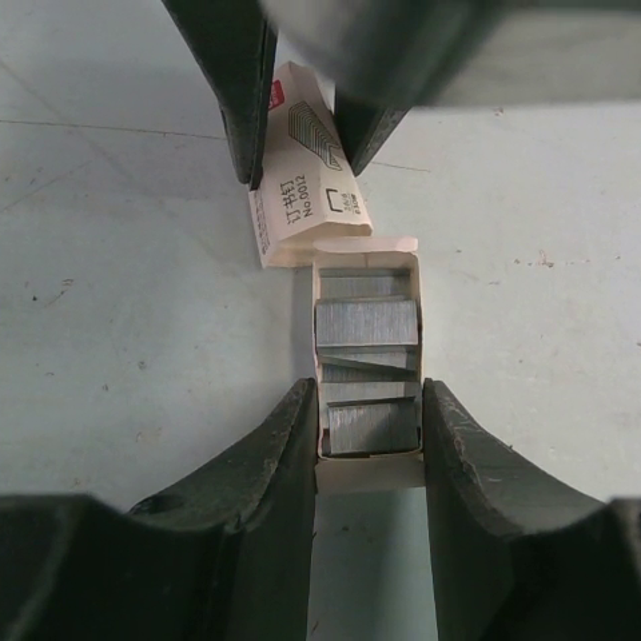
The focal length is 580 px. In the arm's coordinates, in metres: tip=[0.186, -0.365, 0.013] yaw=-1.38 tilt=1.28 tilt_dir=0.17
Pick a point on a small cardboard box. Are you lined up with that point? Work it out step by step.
Small cardboard box: pixel (306, 200)
Going straight down, the gripper lands at: (372, 390)
Error right in the image: about -0.018 m
Error up in the image: about 0.046 m
Image right, in the arm's axes = (cos(yaw), sin(yaw)) = (cos(-1.38), sin(-1.38)) = (0.190, -0.982)
Image up, in the arm's axes = (-sin(yaw), cos(yaw)) = (0.982, 0.190)
Move = error right * image right + error up * image up = -0.018 * (0.190, -0.982) + 0.046 * (0.982, 0.190) = (0.042, 0.026) m
Goal = tip + move = (0.186, -0.365) + (0.042, 0.026) = (0.228, -0.339) m
Distance to move = sqrt(0.042^2 + 0.026^2) = 0.049 m
Lined up (within 0.02 m)? 0.049 >= 0.02, so no
